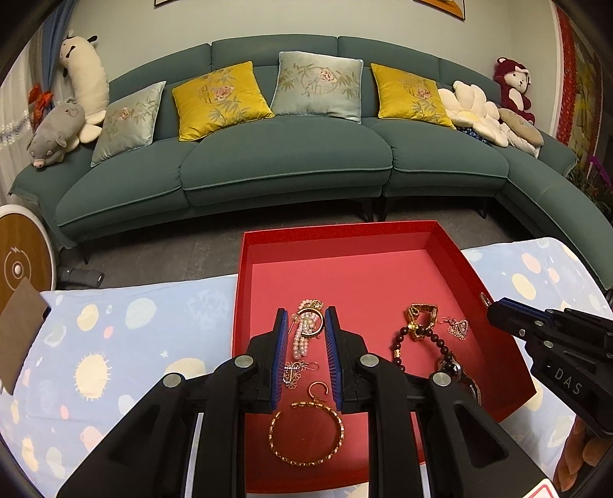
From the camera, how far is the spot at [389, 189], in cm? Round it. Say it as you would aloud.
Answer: Eighty-four centimetres.
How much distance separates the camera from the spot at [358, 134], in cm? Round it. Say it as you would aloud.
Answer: Seventy-five centimetres.
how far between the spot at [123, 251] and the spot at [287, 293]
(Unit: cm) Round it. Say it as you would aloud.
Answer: One hundred nine centimetres.
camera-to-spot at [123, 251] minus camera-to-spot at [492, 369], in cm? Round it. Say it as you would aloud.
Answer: Seventy-four centimetres.
